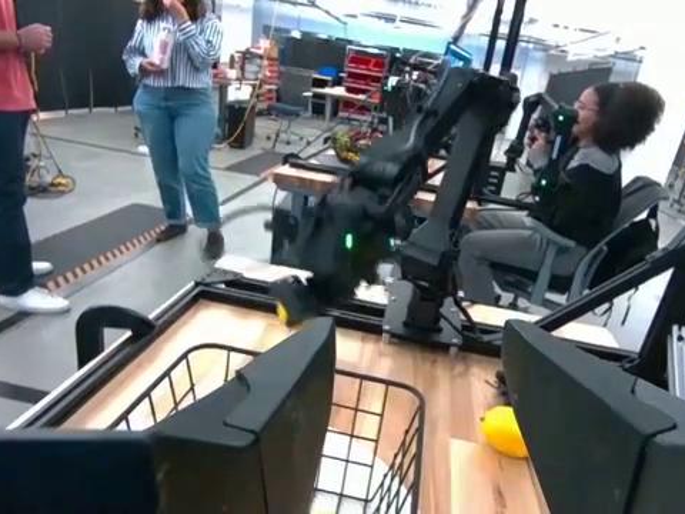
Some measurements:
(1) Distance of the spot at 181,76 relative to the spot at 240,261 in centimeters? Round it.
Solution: 206 centimetres
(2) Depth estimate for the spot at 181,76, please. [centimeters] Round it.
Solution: 259 centimetres
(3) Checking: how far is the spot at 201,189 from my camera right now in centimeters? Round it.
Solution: 304 centimetres
